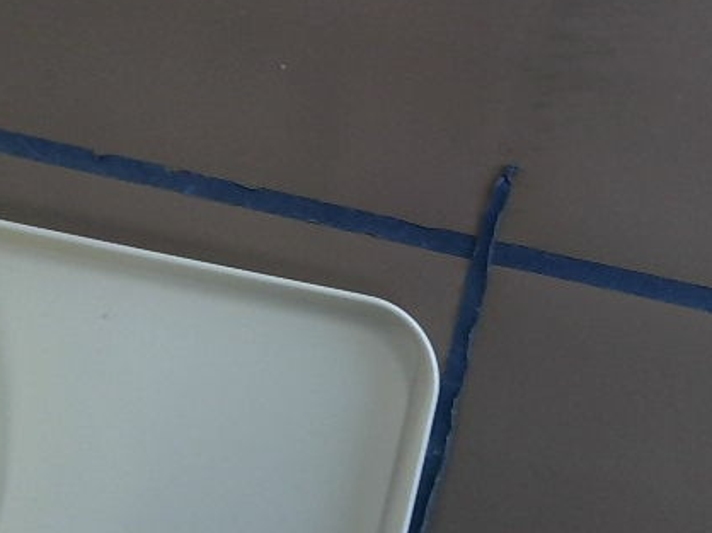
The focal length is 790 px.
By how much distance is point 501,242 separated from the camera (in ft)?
1.071

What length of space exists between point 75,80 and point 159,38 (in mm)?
39

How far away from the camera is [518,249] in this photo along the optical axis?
12.82 inches

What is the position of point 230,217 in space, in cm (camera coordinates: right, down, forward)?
(-5.2, -2.1, 33.5)

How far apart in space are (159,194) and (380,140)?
0.095m

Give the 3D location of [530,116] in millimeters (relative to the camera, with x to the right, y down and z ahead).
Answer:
(73, -63, 327)

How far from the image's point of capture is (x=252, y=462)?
1.076ft

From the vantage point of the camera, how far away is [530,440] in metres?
0.322

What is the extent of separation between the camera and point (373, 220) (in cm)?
33.1

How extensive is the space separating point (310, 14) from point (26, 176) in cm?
13.7

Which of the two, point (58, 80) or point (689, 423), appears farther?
point (58, 80)

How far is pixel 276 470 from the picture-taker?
327 millimetres

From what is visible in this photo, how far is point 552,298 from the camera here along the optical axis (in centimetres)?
32.3

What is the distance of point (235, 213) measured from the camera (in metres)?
0.335

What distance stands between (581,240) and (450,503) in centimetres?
12.0

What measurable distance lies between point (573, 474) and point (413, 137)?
15.3 centimetres

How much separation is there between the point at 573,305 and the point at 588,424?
49 millimetres

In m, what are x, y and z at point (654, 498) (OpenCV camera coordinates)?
(0.121, 0.094, 0.317)

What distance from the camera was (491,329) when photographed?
12.80 inches

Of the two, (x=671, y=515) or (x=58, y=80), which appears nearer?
(x=671, y=515)
